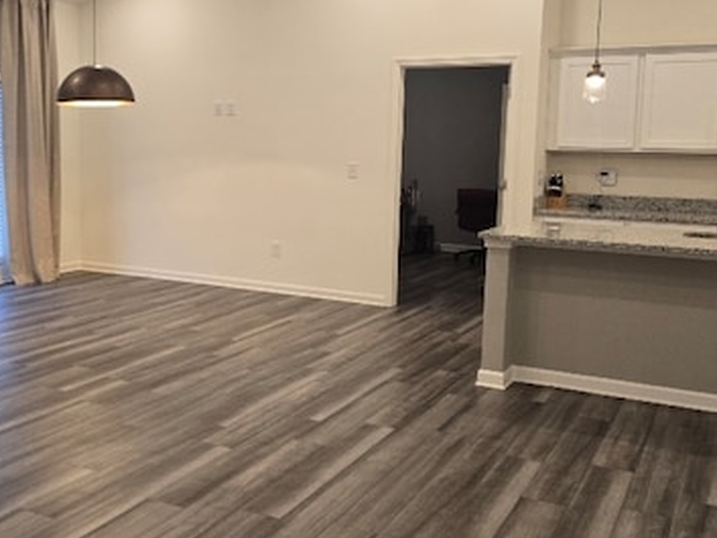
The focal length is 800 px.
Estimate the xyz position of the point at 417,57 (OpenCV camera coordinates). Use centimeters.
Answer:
(49, -178, 677)

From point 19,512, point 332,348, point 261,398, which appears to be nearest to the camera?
point 19,512

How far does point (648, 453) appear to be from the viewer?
4.11m

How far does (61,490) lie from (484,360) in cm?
269

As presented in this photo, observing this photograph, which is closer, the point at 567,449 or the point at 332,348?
the point at 567,449

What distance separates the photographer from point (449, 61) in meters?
6.65

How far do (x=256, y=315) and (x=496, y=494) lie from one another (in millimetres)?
3425

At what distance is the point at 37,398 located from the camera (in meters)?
4.29

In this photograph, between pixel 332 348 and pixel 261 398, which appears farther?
pixel 332 348

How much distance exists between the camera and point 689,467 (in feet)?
13.0

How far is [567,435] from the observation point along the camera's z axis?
4286 mm

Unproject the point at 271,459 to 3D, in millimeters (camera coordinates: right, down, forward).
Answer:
(-405, 864, 3705)

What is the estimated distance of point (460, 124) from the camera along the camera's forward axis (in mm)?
10593

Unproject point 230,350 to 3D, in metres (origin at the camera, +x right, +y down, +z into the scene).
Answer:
(-0.88, 0.56, 5.50)

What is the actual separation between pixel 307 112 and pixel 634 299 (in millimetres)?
3455

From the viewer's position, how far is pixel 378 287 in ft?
23.5

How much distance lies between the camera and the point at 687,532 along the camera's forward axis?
3.31m

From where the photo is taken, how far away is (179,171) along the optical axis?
7.82 m

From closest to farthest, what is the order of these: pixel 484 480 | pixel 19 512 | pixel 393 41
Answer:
1. pixel 19 512
2. pixel 484 480
3. pixel 393 41

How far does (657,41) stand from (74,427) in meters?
5.36

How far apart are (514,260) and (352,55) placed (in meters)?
2.79

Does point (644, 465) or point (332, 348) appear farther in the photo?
point (332, 348)

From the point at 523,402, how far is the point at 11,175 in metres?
5.22
